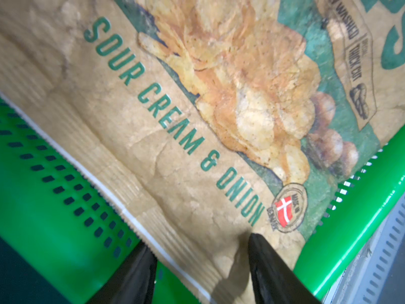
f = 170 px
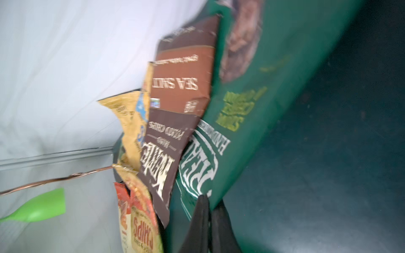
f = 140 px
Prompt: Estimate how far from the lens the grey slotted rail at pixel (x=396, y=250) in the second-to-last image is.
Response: approx. 0.243 m

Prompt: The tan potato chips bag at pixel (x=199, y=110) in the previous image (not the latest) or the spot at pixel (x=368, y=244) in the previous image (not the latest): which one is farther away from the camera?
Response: the spot at pixel (x=368, y=244) in the previous image (not the latest)

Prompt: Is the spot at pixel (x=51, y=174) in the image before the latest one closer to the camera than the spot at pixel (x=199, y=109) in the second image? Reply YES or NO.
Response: YES

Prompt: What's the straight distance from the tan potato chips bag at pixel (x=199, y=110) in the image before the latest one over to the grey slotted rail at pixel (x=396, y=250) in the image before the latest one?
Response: approx. 0.352 m

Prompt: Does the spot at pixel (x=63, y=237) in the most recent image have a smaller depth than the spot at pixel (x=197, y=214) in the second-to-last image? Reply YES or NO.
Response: NO

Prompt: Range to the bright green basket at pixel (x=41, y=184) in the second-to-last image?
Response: approx. 0.077 m

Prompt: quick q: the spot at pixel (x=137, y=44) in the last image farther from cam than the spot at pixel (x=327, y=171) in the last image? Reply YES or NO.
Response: YES

